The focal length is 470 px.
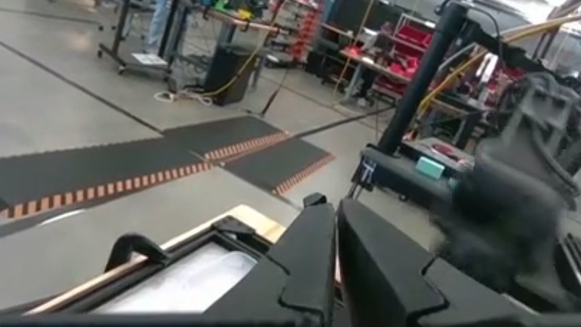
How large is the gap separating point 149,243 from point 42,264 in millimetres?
1383

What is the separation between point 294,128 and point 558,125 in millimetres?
4092

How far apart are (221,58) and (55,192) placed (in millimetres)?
2472

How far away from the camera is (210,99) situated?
430.5 cm

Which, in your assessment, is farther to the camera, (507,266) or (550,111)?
(550,111)

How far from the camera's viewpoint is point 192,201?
2613 millimetres

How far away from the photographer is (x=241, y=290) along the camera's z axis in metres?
0.07

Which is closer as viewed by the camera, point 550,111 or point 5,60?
point 550,111

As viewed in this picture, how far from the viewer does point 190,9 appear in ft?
14.25

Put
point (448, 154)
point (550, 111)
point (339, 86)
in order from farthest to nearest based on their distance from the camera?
1. point (339, 86)
2. point (448, 154)
3. point (550, 111)

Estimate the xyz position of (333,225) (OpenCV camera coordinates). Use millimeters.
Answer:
(8, 12, 90)

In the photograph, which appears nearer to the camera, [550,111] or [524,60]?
[550,111]

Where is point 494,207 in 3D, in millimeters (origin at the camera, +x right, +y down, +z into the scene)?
(151, 32, 344)

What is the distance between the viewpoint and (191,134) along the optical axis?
136.96 inches

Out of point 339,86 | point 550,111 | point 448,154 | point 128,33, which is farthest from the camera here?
point 339,86

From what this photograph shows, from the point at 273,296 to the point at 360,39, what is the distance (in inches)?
229.38

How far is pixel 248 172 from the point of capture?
10.566 feet

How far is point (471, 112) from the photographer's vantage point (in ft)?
11.18

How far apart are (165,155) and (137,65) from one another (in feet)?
4.98

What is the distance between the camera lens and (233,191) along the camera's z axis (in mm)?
2891

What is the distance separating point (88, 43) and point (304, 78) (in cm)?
288.2

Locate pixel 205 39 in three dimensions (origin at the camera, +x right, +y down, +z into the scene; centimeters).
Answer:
(-92.8, -136.1, 502.1)

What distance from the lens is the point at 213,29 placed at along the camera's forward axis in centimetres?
505.0
